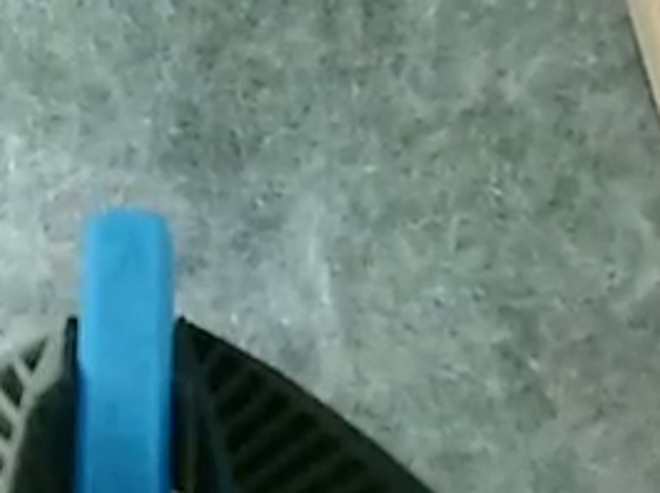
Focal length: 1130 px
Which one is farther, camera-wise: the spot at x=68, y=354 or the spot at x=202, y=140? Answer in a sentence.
Depth comparison of the spot at x=68, y=354 and the spot at x=202, y=140: the farther is the spot at x=202, y=140.
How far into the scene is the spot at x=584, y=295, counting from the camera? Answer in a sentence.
In this image, the depth of the spot at x=584, y=295 is roughly 166 mm.
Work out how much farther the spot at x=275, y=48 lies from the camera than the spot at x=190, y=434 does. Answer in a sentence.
Seen from the camera, the spot at x=275, y=48 lies further off than the spot at x=190, y=434 by about 36 mm.
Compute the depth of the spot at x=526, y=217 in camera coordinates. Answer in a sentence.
Relative to the camera, the spot at x=526, y=217 sits at a depth of 163 mm.
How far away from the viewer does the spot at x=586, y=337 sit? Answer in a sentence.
The z-distance from the camera to the spot at x=586, y=337 is 168 mm.
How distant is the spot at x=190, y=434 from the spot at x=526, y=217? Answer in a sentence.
The straight-line distance between the spot at x=526, y=217 and the spot at x=190, y=434 is 66 mm.
